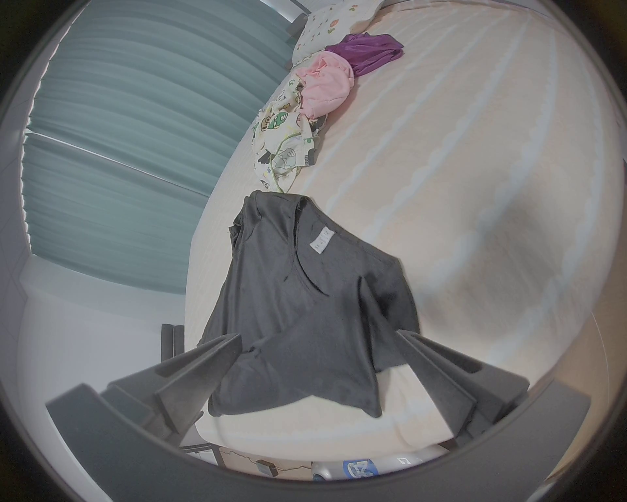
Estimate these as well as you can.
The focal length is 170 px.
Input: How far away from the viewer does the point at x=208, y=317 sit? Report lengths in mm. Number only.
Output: 482
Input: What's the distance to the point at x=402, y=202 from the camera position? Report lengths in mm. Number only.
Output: 154
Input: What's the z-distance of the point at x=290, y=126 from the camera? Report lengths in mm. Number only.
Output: 249
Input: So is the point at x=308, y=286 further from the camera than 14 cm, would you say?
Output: Yep.
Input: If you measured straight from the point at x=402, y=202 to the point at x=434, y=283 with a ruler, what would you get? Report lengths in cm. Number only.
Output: 8.4
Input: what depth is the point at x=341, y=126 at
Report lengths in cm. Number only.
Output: 25.5
